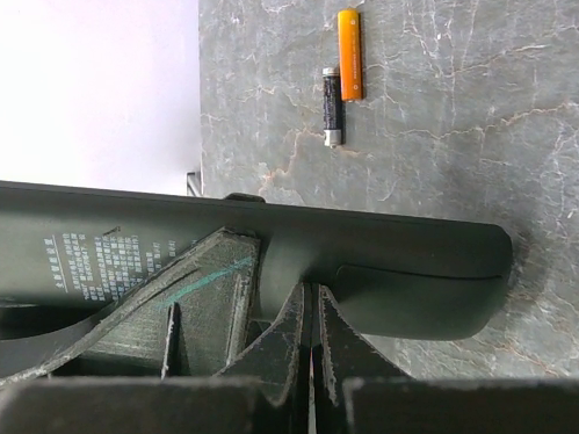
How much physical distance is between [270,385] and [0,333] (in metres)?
0.142

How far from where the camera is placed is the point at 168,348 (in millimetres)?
147

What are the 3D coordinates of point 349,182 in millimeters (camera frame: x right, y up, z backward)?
(34, 19, -255)

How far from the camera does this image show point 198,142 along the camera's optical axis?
63.5cm

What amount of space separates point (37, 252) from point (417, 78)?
0.159 meters

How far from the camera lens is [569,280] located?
137mm

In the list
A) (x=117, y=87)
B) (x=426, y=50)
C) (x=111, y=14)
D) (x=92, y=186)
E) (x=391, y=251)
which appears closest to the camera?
(x=391, y=251)

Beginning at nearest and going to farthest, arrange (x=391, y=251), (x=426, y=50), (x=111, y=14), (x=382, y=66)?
1. (x=391, y=251)
2. (x=426, y=50)
3. (x=382, y=66)
4. (x=111, y=14)

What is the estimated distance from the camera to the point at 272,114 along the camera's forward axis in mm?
350

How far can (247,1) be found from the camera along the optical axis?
36.7 centimetres

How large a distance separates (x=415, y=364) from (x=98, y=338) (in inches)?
5.75

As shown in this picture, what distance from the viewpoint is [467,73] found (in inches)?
6.62

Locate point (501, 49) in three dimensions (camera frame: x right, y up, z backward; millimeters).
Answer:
(73, 57, -152)

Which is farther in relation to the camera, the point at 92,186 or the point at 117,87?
the point at 92,186

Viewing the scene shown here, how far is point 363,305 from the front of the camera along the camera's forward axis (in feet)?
0.480

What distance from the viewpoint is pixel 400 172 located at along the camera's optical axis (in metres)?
0.211

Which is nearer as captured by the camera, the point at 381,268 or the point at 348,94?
the point at 381,268

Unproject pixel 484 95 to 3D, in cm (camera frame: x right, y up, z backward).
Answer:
(7.1, 4.4, -16.2)

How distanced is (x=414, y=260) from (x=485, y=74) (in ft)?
0.243

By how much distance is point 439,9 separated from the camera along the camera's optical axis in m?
0.178

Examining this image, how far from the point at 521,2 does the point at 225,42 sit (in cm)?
33.4

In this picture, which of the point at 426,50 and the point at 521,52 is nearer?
the point at 521,52

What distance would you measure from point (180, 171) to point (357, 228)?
53.5 centimetres
